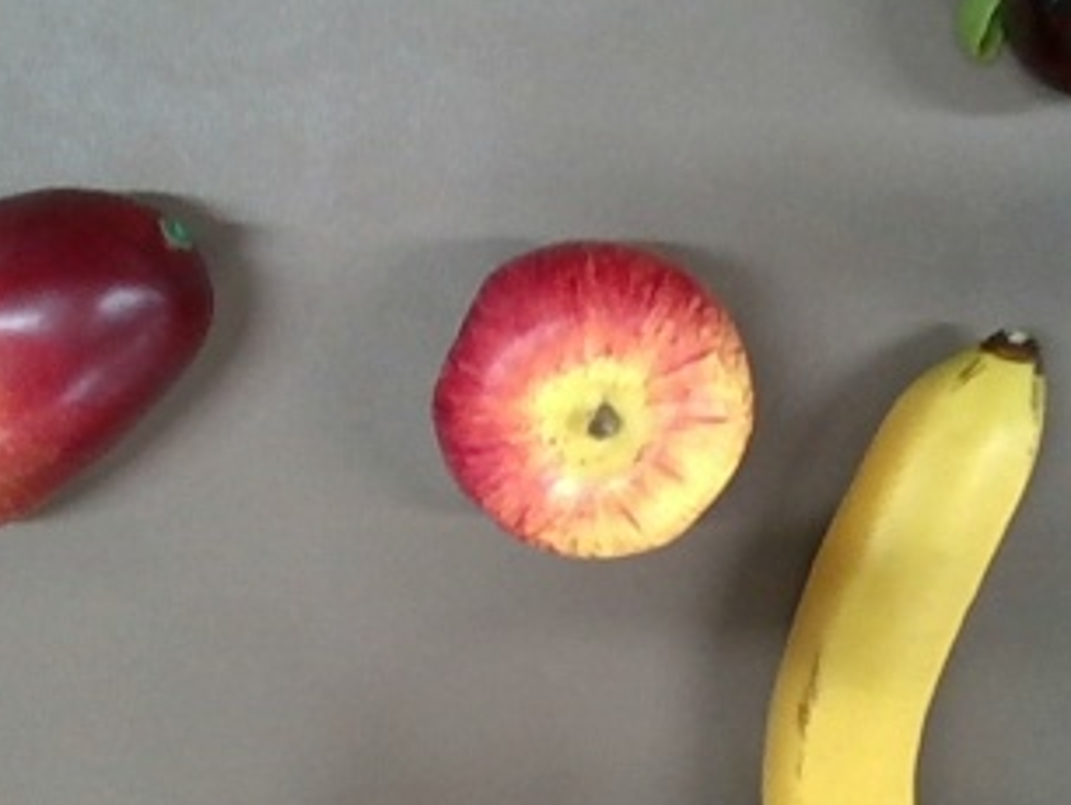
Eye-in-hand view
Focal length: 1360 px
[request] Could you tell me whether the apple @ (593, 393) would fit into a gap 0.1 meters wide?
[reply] yes
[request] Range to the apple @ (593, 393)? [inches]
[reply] 11.7 inches
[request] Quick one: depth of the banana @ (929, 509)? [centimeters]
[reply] 32.1 centimeters
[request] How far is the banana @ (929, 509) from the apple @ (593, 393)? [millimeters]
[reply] 89 millimeters
